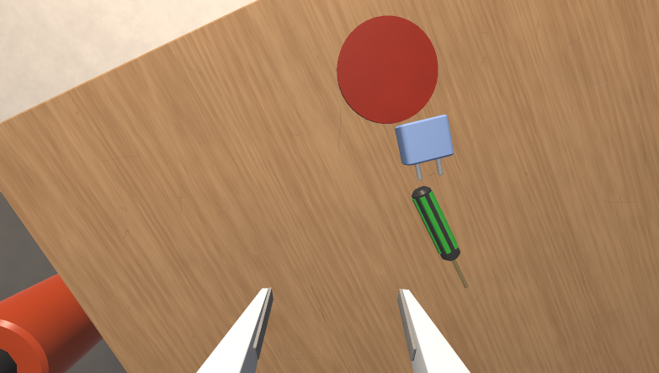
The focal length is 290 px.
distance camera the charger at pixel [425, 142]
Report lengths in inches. 9.2 inches.
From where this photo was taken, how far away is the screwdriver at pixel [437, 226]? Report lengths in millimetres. 249 millimetres.
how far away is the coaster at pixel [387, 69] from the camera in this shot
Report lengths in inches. 9.6 inches.
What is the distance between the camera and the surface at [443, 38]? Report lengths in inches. 9.8 inches.
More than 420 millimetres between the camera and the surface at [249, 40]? No.
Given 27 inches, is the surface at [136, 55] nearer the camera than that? No.
